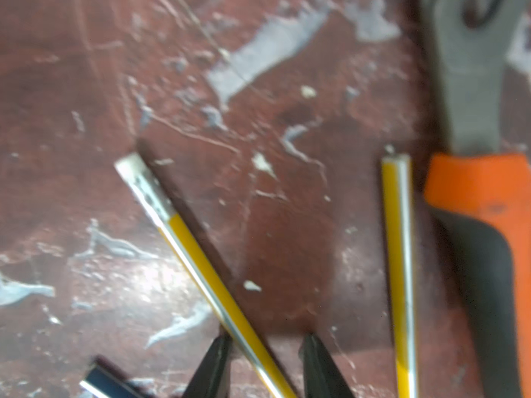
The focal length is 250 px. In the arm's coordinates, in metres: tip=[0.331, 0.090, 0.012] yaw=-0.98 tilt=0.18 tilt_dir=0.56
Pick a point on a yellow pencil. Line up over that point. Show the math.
Yellow pencil: at (200, 256)
Where the gripper would land: (267, 348)
Offset right in the picture ≈ -0.022 m
Offset up in the picture ≈ 0.037 m
Picture right, in the arm's axes = (cos(yaw), sin(yaw)) = (cos(-0.98), sin(-0.98)) = (0.557, -0.830)
Picture up, in the arm's axes = (-sin(yaw), cos(yaw)) = (0.830, 0.557)
Move = offset right × picture right + offset up × picture up = -0.022 × (0.557, -0.830) + 0.037 × (0.830, 0.557) = (0.018, 0.039) m
New position = tip + move = (0.331, 0.090) + (0.018, 0.039) = (0.349, 0.129) m
Distance to move = √(0.018² + 0.039²) = 0.043 m
Already lined up (within 0.02 m)? 0.043 ≥ 0.02, so no
